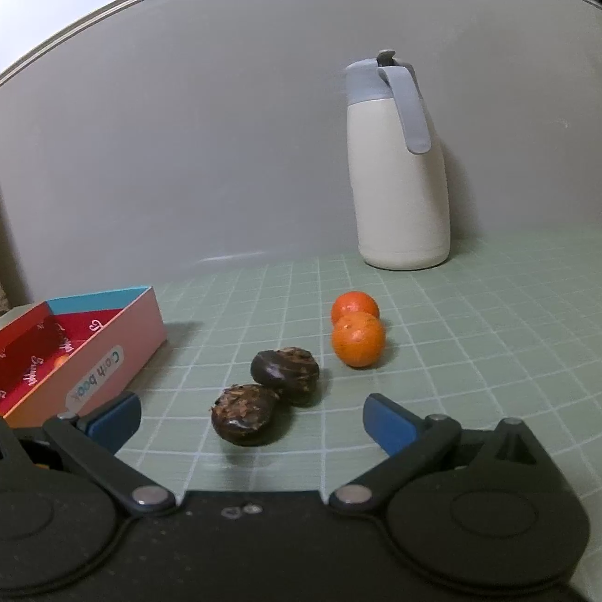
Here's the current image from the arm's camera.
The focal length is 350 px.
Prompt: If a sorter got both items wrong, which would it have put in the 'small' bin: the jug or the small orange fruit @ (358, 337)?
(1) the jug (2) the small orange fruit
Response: 1

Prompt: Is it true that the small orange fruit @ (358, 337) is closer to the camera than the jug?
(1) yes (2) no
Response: 1

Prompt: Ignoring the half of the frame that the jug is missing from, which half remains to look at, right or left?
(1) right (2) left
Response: 1

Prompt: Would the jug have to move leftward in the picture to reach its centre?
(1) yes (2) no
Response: 1

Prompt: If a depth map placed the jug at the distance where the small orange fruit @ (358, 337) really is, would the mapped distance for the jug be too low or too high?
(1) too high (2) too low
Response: 2

